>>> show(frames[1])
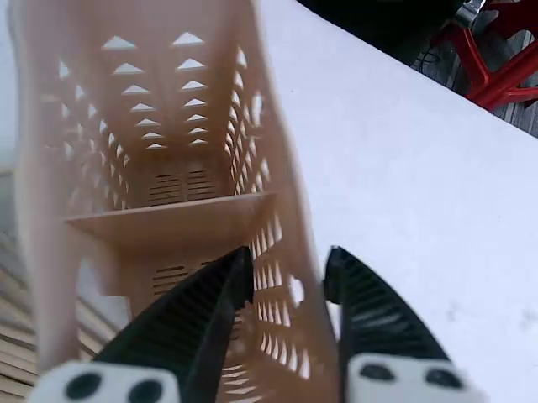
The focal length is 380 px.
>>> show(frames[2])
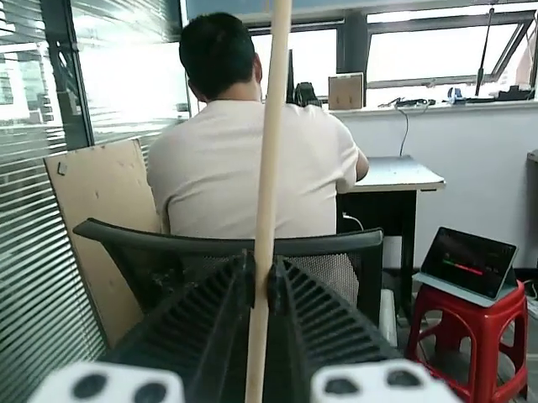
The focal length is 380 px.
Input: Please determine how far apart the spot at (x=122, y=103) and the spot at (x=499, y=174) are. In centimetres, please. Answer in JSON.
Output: {"answer_cm": 163.6}
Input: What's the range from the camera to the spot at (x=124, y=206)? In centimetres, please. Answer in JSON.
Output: {"answer_cm": 129.0}
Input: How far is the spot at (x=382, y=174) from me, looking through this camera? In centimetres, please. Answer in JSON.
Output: {"answer_cm": 148.9}
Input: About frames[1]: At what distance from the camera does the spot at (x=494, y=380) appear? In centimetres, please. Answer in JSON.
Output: {"answer_cm": 27.6}
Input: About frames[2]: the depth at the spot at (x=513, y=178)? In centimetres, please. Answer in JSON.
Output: {"answer_cm": 171.3}
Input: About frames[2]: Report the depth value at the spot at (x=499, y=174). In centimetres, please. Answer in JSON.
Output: {"answer_cm": 172.0}
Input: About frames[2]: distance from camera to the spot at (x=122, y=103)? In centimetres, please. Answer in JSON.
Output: {"answer_cm": 145.7}
